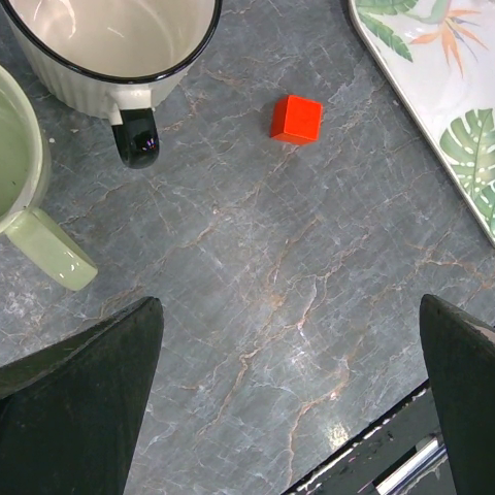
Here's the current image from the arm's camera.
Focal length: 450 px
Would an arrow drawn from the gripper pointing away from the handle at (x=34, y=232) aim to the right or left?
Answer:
right
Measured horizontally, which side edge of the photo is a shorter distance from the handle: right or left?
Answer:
left
